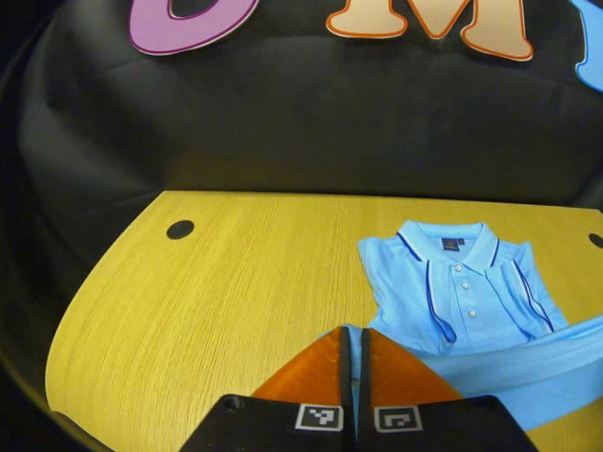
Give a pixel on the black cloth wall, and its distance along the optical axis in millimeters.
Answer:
(344,123), 397 millimeters

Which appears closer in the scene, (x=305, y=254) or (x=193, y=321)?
(x=193, y=321)

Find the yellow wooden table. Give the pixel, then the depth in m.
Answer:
(216, 301), 0.324 m

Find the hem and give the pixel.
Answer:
(549, 357)

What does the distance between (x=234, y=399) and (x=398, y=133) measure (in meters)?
0.435

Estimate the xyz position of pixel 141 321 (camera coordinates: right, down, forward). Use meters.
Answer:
(-0.223, 0.140, 0.299)

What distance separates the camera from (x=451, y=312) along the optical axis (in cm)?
26.2

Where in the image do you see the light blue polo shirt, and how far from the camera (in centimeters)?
[463,301], 27.2 centimeters

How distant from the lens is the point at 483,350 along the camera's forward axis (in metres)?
0.214

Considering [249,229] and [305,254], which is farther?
[249,229]

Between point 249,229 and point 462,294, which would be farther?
point 249,229

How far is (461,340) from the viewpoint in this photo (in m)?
0.230

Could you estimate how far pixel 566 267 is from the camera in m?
0.276

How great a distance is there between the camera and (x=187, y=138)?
448 mm

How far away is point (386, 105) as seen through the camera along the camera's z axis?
363 mm

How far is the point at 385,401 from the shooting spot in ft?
0.243

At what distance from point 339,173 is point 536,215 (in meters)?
0.418

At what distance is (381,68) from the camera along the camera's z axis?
320mm

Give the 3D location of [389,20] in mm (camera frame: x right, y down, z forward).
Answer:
(99, -326, 261)

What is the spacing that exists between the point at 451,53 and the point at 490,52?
6.6cm
